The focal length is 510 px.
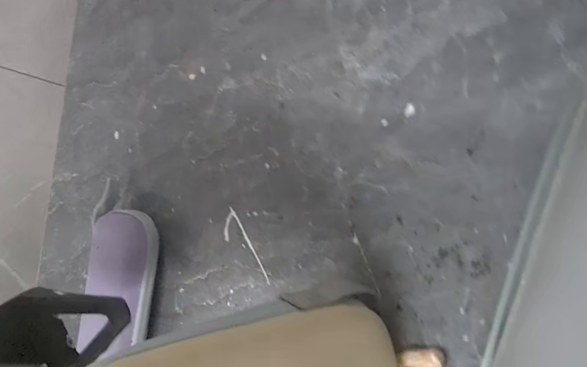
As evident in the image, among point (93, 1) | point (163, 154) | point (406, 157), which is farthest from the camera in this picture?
point (93, 1)

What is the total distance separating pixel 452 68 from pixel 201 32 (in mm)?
241

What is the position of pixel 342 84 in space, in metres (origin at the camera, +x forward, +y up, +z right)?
(0.358, 0.060, 0.029)

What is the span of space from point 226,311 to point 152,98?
0.731 ft

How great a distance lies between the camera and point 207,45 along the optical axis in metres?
0.458

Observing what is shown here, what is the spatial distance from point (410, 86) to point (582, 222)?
117 mm

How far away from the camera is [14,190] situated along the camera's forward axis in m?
0.663

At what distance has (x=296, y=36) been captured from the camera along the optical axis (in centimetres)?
39.1

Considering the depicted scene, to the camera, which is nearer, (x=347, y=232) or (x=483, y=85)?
(x=483, y=85)

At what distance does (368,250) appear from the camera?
0.326 meters

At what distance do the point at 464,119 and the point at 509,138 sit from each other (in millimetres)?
26

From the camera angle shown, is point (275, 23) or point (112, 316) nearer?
point (112, 316)

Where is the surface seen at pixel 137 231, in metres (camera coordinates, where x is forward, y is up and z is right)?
(0.439, -0.041, -0.141)

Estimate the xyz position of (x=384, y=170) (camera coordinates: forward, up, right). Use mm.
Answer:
(328, 6, 53)

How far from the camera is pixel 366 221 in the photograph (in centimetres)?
33.0

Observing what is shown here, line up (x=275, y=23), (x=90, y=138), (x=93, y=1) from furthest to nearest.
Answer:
(x=93, y=1), (x=90, y=138), (x=275, y=23)

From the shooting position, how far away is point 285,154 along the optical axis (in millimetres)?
380

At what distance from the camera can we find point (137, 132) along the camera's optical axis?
1.697ft

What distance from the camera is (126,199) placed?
0.511 meters

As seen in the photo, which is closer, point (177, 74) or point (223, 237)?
point (223, 237)

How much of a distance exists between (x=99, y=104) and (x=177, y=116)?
16.1 cm

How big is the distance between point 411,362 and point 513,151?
0.388ft

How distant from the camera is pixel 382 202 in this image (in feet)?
1.064
